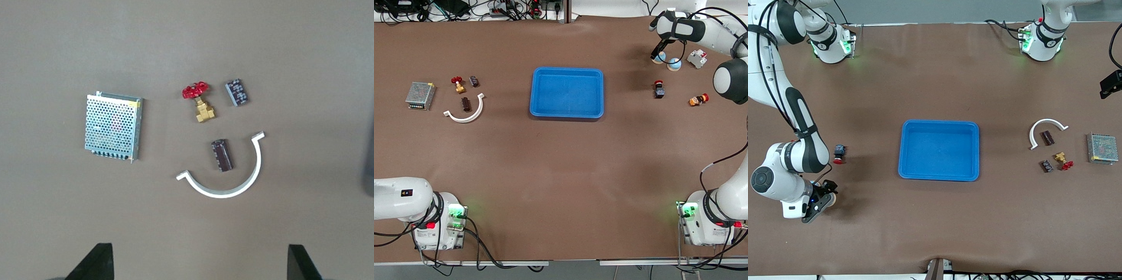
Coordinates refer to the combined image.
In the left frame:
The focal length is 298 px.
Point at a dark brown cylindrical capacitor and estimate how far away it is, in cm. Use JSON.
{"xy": [222, 153], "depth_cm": 59.4}
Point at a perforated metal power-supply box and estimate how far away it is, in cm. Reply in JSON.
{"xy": [113, 126], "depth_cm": 58.3}
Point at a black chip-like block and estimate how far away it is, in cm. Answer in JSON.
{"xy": [236, 91], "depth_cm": 56.4}
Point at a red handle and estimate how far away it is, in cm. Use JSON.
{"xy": [194, 90], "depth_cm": 55.6}
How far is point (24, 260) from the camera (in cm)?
69.8
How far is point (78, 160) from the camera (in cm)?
63.9
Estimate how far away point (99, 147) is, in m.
0.595
